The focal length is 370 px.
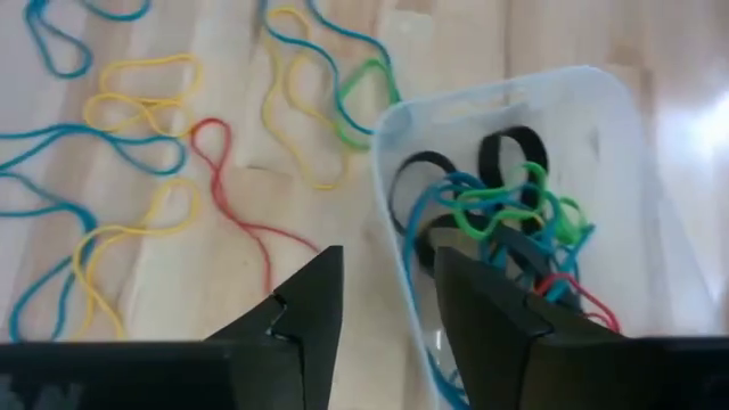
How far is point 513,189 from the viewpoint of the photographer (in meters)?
0.221

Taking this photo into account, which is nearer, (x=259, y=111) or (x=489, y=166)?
(x=489, y=166)

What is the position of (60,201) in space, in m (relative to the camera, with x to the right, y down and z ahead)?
(-0.196, -0.001, 0.238)

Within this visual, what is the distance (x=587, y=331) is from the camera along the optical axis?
6.1cm

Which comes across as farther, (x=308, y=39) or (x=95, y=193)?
(x=308, y=39)

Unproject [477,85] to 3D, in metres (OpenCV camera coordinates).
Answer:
(0.086, -0.087, 0.277)

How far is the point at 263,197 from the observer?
24.9 centimetres

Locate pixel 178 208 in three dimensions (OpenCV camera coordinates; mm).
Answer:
(-121, 4, 243)

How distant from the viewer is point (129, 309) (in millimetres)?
229

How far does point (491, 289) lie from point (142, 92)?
0.271 m

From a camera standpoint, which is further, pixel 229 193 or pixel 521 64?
pixel 521 64

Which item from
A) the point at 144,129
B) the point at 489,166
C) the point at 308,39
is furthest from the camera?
the point at 308,39

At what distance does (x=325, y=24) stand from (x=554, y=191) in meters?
0.208

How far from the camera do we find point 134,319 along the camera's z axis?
228mm

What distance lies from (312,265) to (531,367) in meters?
0.050

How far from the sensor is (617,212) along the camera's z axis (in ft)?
0.868

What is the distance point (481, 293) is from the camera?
7.7cm

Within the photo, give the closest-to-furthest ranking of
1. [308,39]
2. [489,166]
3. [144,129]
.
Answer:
[489,166] < [144,129] < [308,39]

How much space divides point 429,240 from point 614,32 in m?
0.234

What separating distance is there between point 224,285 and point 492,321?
200 mm

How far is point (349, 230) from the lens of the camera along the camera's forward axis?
0.249m

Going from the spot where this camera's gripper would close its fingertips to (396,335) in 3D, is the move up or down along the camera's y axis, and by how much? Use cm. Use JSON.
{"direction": "down", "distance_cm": 6.7}

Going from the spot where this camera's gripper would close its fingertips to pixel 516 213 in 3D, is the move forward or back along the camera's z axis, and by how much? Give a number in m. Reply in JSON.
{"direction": "forward", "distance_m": 0.109}

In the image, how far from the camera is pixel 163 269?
0.771ft

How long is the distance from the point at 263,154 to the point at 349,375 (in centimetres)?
15.5

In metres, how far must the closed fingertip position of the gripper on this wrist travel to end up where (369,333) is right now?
0.143

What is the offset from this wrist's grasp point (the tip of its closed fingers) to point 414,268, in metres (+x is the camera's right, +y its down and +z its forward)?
(0.023, 0.024, 0.131)
